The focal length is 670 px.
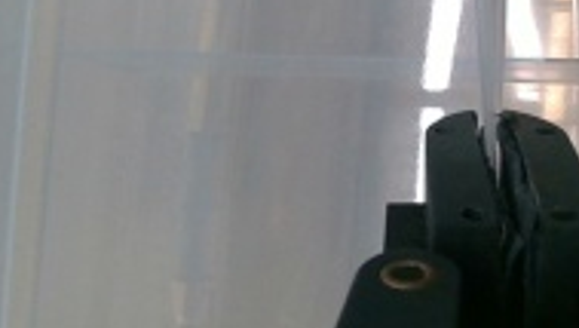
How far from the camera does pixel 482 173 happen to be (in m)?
0.092

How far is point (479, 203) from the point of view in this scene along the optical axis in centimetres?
8.5

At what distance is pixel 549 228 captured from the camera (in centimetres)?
7.5

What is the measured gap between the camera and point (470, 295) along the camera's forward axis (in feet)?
0.264

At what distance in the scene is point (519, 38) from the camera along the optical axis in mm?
263

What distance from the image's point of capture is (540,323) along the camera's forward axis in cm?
7.7

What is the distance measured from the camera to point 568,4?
0.828 ft

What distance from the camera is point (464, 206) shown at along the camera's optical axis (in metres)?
0.084

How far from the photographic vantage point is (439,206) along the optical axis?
0.085m

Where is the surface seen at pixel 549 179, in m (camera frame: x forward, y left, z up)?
(0.085, -0.035, -0.002)
